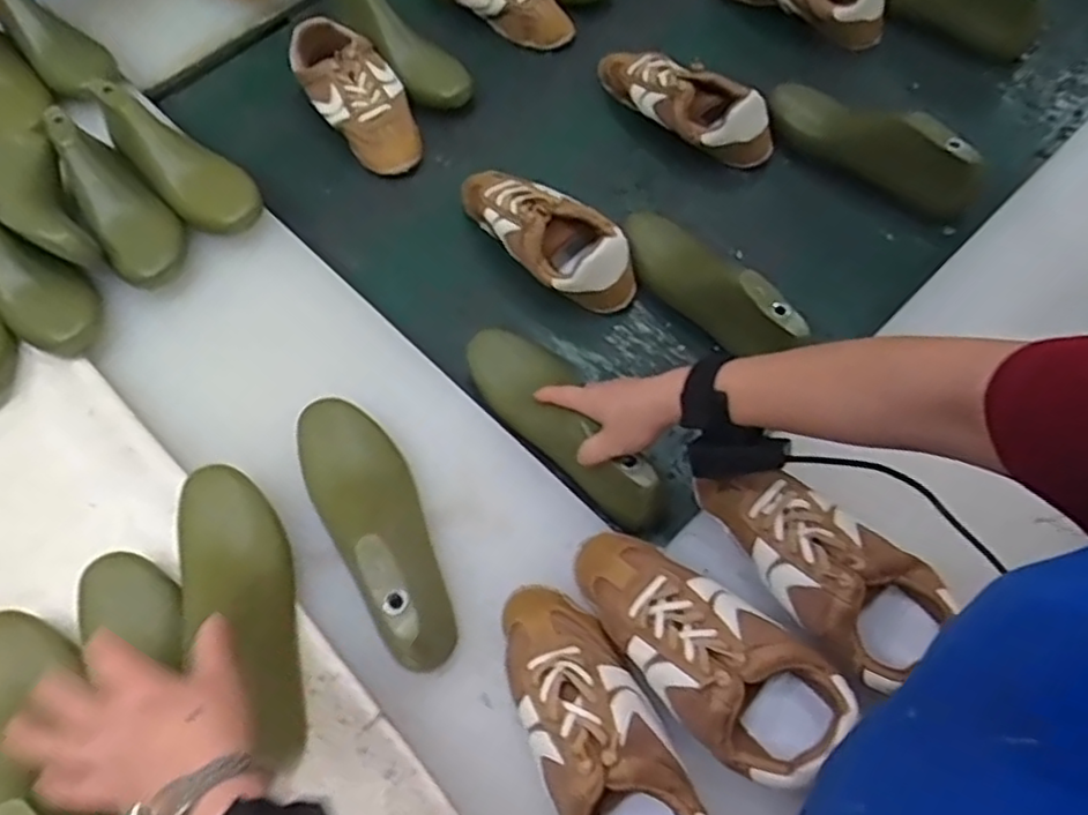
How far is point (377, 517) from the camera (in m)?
0.552
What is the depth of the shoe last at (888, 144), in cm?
82.9
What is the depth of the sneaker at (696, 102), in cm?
86.5
